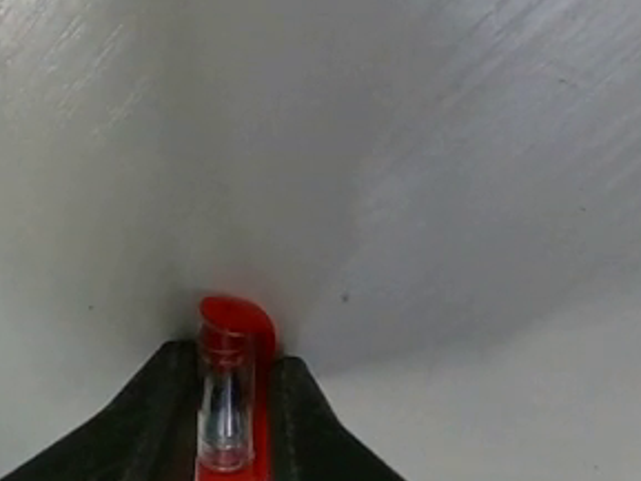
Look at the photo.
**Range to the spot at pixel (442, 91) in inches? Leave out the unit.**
4.7

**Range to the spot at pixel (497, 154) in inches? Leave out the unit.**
5.0

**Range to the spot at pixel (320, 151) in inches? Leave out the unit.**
4.9

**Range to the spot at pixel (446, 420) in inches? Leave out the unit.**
6.4

